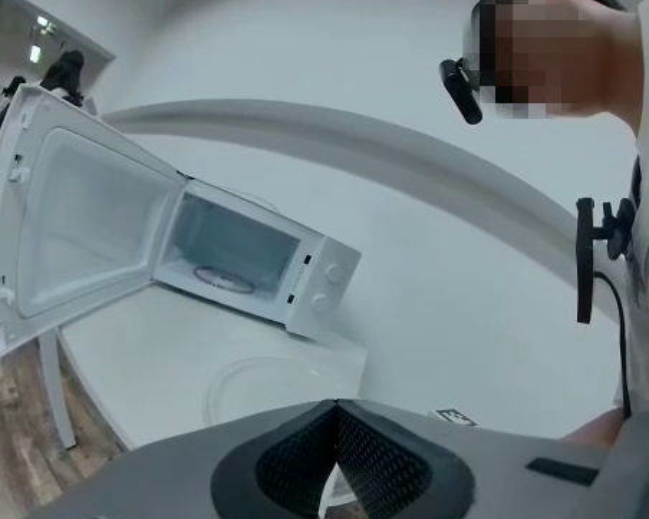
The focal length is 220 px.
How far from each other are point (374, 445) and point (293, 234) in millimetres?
468

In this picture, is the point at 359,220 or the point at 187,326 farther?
the point at 359,220

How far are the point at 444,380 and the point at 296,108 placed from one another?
1239 millimetres

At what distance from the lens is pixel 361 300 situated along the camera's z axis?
801mm

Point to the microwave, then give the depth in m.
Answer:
(249, 265), 0.680 m

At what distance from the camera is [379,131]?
2.476 feet

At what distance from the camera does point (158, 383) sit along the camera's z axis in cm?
19.9

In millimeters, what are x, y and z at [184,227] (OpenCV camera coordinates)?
(-382, -98, 546)

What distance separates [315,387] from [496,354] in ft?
2.42

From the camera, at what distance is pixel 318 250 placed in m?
0.51

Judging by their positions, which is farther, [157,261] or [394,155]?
[394,155]

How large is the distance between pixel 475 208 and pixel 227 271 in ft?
2.99

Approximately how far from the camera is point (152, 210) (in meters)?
0.37

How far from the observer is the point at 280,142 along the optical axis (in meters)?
0.98

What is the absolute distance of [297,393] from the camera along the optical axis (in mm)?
301

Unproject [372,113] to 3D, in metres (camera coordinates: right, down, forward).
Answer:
(0.161, -0.519, 0.701)

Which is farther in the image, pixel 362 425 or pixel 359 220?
pixel 359 220

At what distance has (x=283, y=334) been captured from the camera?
1.637 ft
